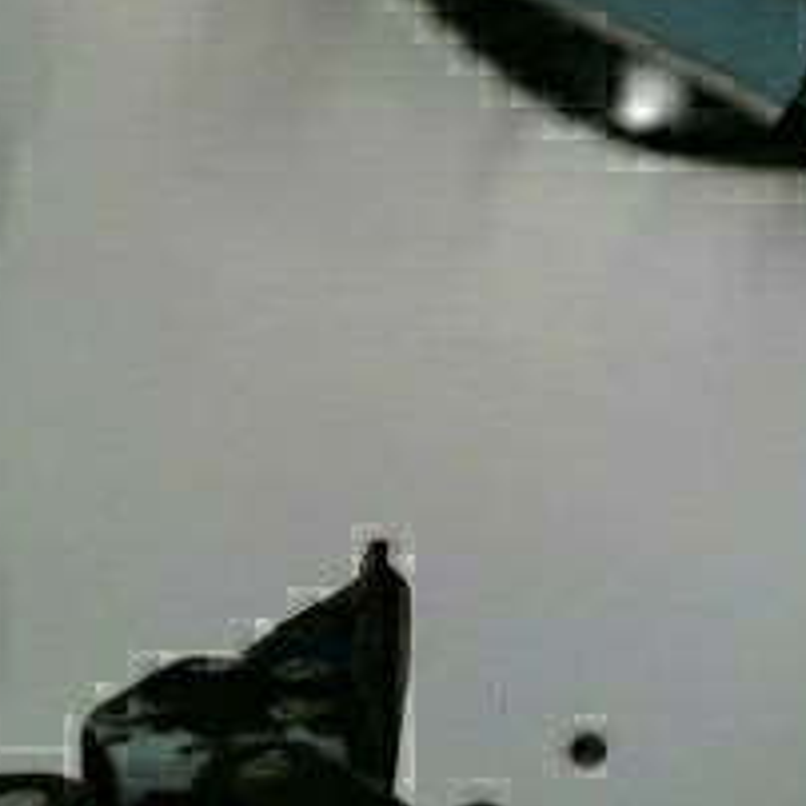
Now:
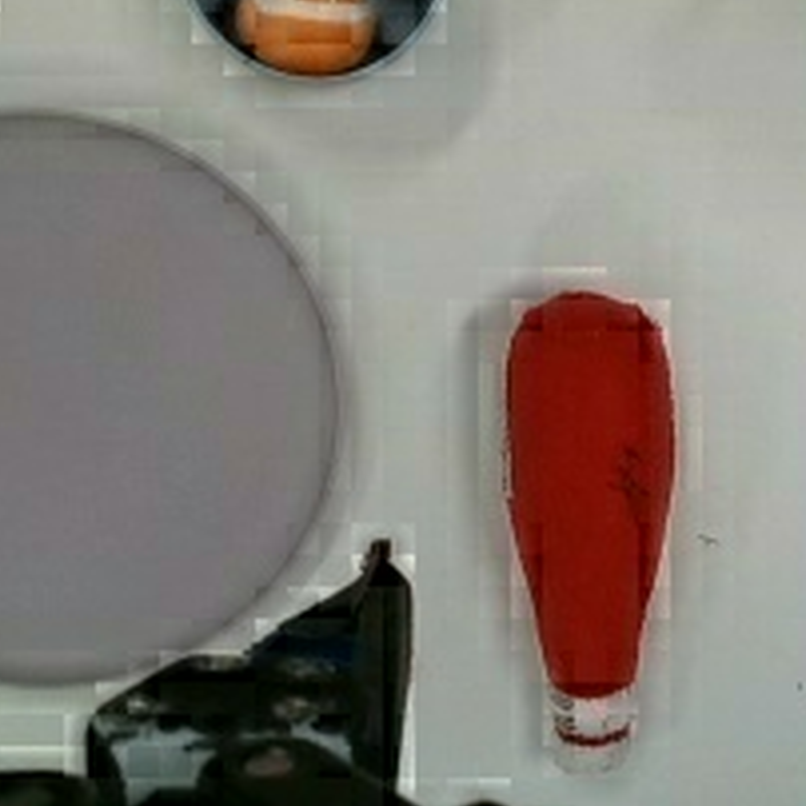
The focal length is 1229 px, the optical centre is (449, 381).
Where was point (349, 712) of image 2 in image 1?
on the gripper
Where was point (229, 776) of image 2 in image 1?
on the gripper
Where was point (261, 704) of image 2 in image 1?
on the gripper
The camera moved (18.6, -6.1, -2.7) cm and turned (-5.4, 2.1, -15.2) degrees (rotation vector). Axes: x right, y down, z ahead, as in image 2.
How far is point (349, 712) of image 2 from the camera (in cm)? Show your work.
In image 1: it moves with the camera, so can't triangulate
Estimated depth: about 11.3 cm
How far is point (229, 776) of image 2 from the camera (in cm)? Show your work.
In image 1: it moves with the camera, so can't triangulate
Estimated depth: about 9.8 cm
